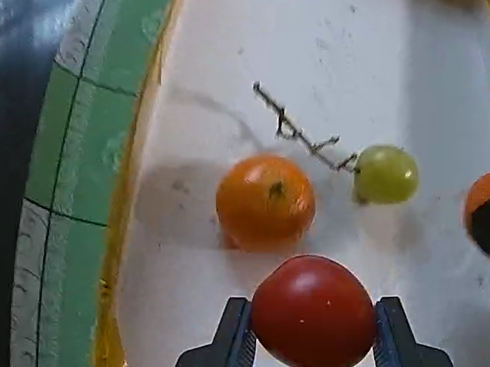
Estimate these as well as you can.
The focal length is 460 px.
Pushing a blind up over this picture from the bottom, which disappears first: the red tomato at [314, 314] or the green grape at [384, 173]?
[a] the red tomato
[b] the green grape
a

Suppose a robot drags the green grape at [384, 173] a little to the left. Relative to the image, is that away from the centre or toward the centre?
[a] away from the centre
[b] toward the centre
b

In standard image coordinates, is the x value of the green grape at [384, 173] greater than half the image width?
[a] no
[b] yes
b

